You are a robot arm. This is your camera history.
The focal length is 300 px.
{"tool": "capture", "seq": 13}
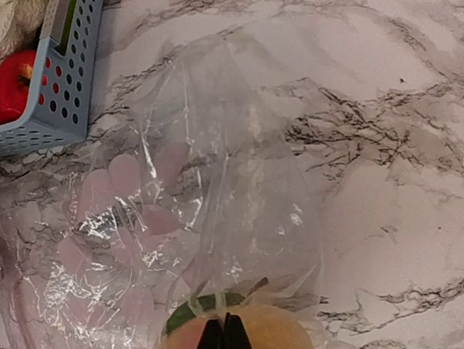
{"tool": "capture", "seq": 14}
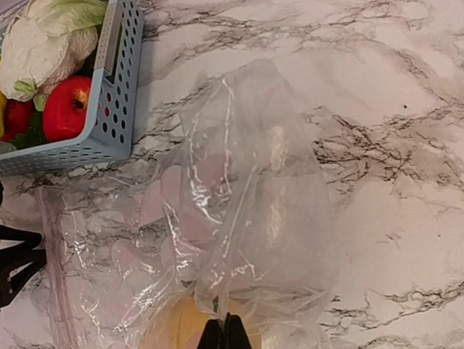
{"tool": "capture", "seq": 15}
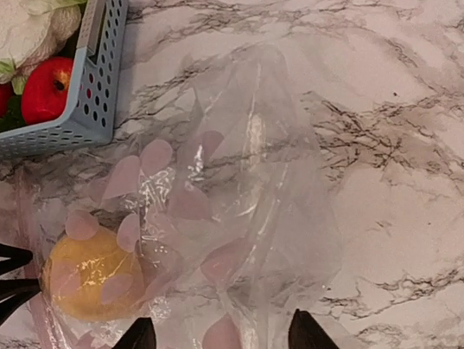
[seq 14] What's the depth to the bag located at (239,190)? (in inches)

9.7 inches or so.

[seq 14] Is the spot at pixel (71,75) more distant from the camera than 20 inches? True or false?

false

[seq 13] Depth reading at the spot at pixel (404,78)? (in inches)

8.2 inches, roughly.

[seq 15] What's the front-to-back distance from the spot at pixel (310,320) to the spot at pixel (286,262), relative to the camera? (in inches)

It's 5.6 inches farther away.

